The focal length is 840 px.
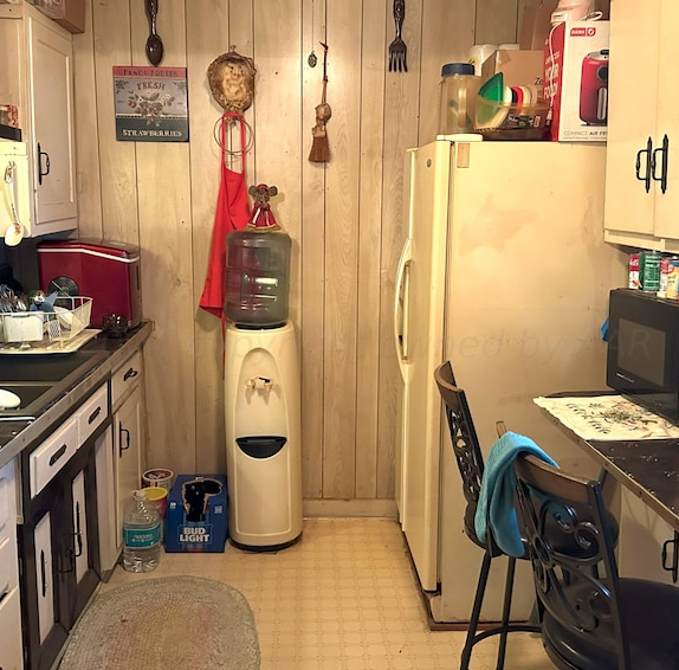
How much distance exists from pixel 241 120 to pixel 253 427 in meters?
1.27

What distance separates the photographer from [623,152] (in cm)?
245

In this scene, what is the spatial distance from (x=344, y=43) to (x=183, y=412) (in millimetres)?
1714

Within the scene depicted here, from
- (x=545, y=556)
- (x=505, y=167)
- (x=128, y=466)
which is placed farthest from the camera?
(x=128, y=466)

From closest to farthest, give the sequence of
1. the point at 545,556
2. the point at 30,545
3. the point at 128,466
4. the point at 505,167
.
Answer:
the point at 545,556 → the point at 30,545 → the point at 505,167 → the point at 128,466

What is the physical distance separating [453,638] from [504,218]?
1.39m

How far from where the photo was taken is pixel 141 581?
10.3ft

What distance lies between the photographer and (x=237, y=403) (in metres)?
3.35

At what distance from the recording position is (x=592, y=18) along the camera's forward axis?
2.66 m

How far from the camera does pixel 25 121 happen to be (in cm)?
286

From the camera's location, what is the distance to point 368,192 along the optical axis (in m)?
3.56

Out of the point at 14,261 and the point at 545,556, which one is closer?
the point at 545,556

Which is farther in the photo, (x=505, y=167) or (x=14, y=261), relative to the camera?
(x=14, y=261)

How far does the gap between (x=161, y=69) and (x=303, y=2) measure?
64cm

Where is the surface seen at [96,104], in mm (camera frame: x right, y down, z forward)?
(-998, -945, 3463)

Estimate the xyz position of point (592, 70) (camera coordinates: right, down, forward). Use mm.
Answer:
(786, -822, 2612)

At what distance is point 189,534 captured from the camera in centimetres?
339

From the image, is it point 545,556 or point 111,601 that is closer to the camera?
point 545,556

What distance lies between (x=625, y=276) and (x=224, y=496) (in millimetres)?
1787

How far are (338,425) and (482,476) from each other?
5.84 feet

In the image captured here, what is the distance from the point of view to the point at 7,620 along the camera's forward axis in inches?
78.2

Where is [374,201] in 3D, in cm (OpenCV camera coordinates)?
(15, -57, 357)

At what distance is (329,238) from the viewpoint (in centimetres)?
359
